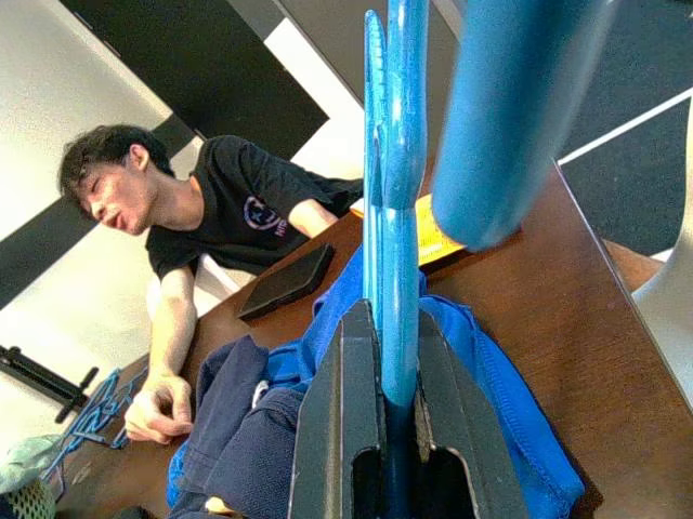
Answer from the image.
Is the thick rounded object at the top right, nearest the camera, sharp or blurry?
Blurry
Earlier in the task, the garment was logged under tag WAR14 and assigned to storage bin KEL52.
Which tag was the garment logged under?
The garment was logged under tag WAR14.
What distance separates the blue bar at (392, 216) from the point at (321, 446) (cm)? No need to be exact. Write numbers in words.
Four centimetres.
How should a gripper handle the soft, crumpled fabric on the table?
Pinch a fold and lift gently
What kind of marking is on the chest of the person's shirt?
A round, light-coloured logo
